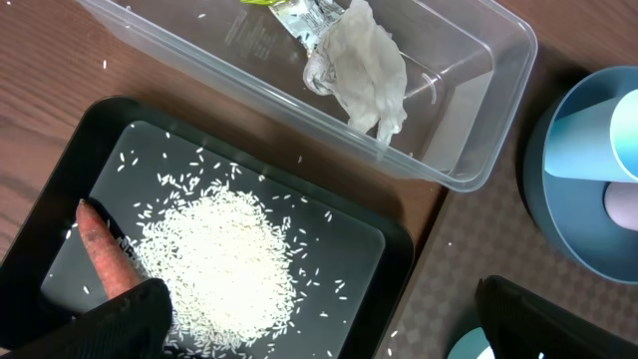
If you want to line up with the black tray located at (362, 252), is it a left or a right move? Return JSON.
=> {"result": "right"}
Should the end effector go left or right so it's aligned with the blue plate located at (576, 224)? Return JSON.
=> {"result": "right"}
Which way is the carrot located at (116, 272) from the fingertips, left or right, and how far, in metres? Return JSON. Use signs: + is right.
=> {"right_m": -0.154}
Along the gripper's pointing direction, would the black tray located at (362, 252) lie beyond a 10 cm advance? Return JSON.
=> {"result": true}
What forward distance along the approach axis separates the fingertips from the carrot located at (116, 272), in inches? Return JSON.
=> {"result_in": 4.5}
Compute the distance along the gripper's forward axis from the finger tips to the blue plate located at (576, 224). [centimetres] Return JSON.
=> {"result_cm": 21.1}
